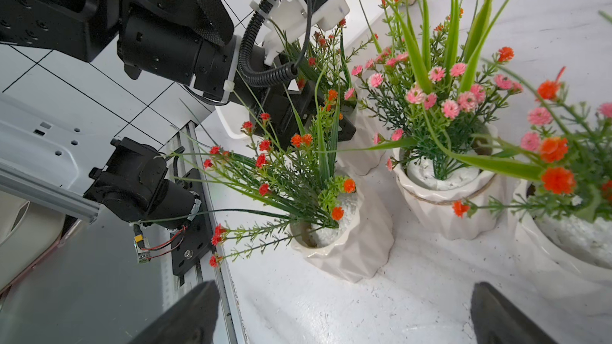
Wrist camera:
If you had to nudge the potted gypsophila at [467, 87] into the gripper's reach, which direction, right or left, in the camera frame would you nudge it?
left
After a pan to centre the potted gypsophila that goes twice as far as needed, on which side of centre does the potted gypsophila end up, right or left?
left
